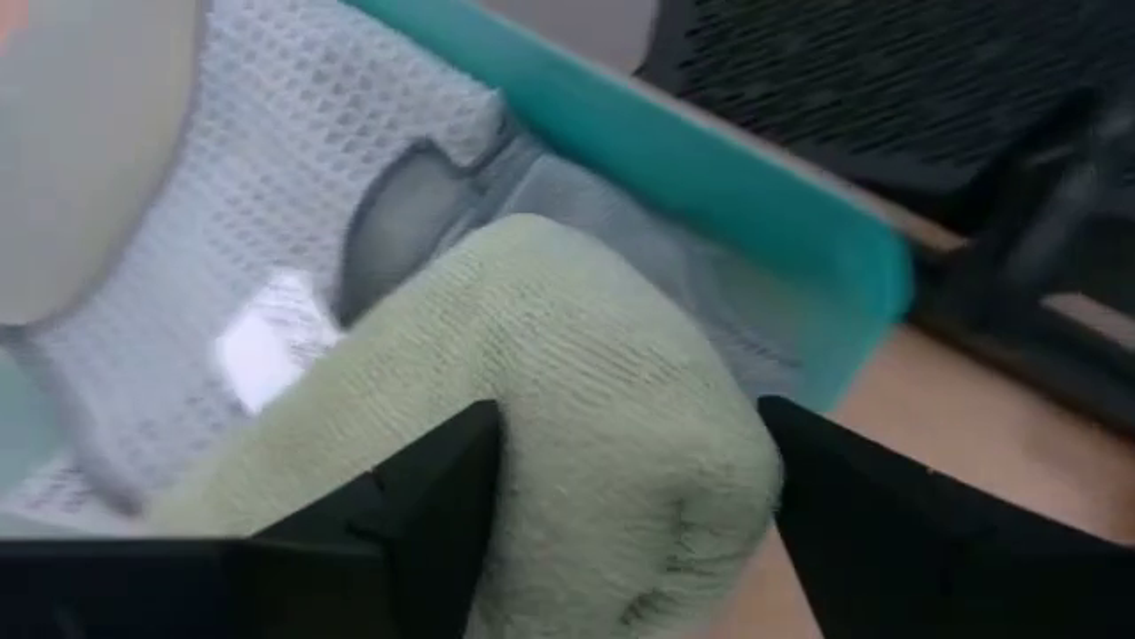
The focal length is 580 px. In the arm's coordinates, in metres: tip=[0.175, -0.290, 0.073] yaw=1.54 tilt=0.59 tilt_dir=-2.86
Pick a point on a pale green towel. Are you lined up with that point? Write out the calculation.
Pale green towel: at (586, 426)
Going straight down, the gripper lands at: (625, 420)
Gap right in the image ≈ -0.006 m
Gap up in the image ≈ -0.002 m
Image right, in the arm's axes = (cos(yaw), sin(yaw)) = (cos(1.54), sin(1.54)) = (0.031, 1.000)
Image up, in the arm's axes = (-sin(yaw), cos(yaw)) = (-1.000, 0.031)
Move = gap right × image right + gap up × image up = -0.006 × (0.031, 1.000) + (-0.002) × (-1.000, 0.031) = (0.002, -0.006) m
Target = tip + move = (0.175, -0.290) + (0.002, -0.006) = (0.177, -0.296) m
Length of the move = √(0.002² + (-0.006)²) = 0.006 m
Lined up (within 0.02 m)? 0.006 < 0.02, so yes
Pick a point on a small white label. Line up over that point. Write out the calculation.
Small white label: at (275, 338)
Going straight down, the gripper lands at: (625, 420)
Gap right in the image ≈ -0.118 m
Gap up in the image ≈ 0.027 m
Image right, in the arm's axes = (cos(yaw), sin(yaw)) = (cos(1.54), sin(1.54)) = (0.031, 1.000)
Image up, in the arm's axes = (-sin(yaw), cos(yaw)) = (-1.000, 0.031)
Move = gap right × image right + gap up × image up = -0.118 × (0.031, 1.000) + 0.027 × (-1.000, 0.031) = (-0.031, -0.117) m
Target = tip + move = (0.175, -0.290) + (-0.031, -0.117) = (0.144, -0.407) m
Length of the move = √((-0.031)² + (-0.117)²) = 0.121 m
Lined up before the move (within 0.02 m)? 0.121 ≥ 0.02, so no
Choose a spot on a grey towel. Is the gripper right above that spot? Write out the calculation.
Grey towel: at (284, 196)
Going straight down, the gripper lands at: (625, 420)
Gap right in the image ≈ -0.121 m
Gap up in the image ≈ 0.077 m
Image right, in the arm's axes = (cos(yaw), sin(yaw)) = (cos(1.54), sin(1.54)) = (0.031, 1.000)
Image up, in the arm's axes = (-sin(yaw), cos(yaw)) = (-1.000, 0.031)
Move = gap right × image right + gap up × image up = -0.121 × (0.031, 1.000) + 0.077 × (-1.000, 0.031) = (-0.081, -0.119) m
Target = tip + move = (0.175, -0.290) + (-0.081, -0.119) = (0.094, -0.409) m
Length of the move = √((-0.081)² + (-0.119)²) = 0.144 m
Lined up (within 0.02 m)? 0.144 ≥ 0.02, so no
